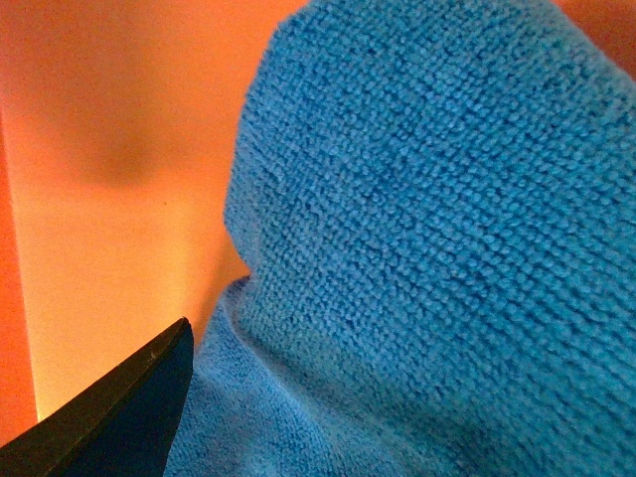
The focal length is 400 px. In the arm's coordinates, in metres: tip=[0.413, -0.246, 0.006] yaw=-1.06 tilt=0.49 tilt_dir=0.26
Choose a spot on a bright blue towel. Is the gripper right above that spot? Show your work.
Bright blue towel: at (427, 238)
Spot straight below the gripper: (349, 332)
Offset right in the picture ≈ 0.006 m
Offset up in the picture ≈ 0.025 m
Picture right, in the arm's axes = (cos(yaw), sin(yaw)) = (cos(-1.06), sin(-1.06)) = (0.489, -0.872)
Picture up, in the arm's axes = (-sin(yaw), cos(yaw)) = (0.872, 0.489)
Move = offset right × picture right + offset up × picture up = 0.006 × (0.489, -0.872) + 0.025 × (0.872, 0.489) = (0.025, 0.007) m
Goal = tip + move = (0.413, -0.246) + (0.025, 0.007) = (0.438, -0.239) m
Distance to move = √(0.025² + 0.007²) = 0.026 m
Lined up (within 0.02 m)? 0.026 ≥ 0.02, so no
